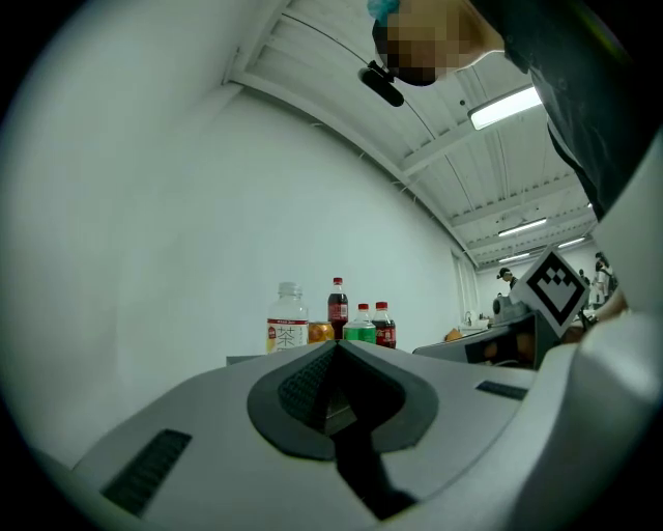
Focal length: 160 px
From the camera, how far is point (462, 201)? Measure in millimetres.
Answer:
2122 mm
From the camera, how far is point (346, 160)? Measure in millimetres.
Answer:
1307 mm
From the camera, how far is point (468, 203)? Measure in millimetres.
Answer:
2139 mm
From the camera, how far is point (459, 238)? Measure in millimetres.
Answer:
2955 mm
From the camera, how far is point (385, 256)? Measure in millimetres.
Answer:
1294 mm
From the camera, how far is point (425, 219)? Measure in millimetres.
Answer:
2177 mm
